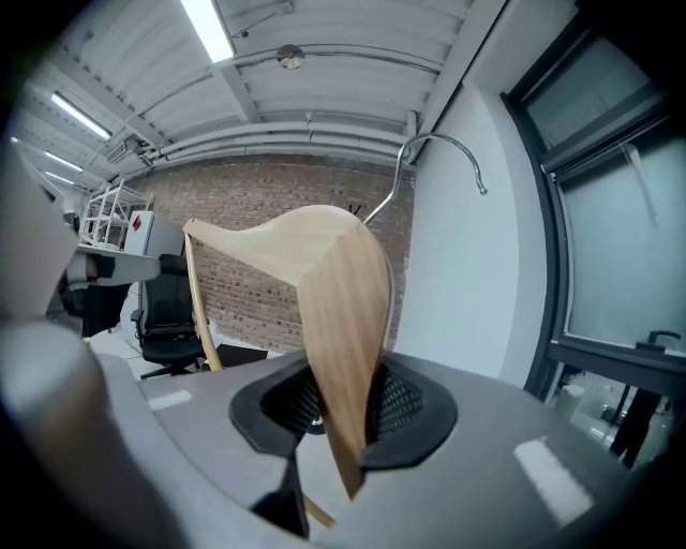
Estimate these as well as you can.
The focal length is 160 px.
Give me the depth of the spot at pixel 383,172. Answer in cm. 156.7cm.
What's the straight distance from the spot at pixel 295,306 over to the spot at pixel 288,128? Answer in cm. 166.7cm.
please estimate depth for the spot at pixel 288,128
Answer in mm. 1139mm.
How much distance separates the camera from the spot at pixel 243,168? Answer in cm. 153.4cm.
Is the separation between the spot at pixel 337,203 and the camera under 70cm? Nope.
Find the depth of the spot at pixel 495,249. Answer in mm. 530mm.
